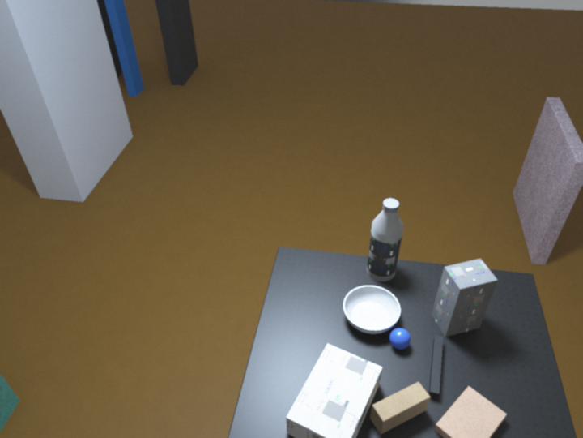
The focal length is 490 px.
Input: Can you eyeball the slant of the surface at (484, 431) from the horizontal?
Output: Around 0°.
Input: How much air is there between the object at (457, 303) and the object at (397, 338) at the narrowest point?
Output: Around 7.4cm.
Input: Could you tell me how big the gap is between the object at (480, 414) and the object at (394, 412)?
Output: Around 2.9cm.
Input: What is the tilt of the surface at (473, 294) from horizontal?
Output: Around 90°.
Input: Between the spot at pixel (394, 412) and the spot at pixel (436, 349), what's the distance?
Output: Around 17.1cm.
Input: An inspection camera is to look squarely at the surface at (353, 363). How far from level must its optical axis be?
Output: Around 90°.
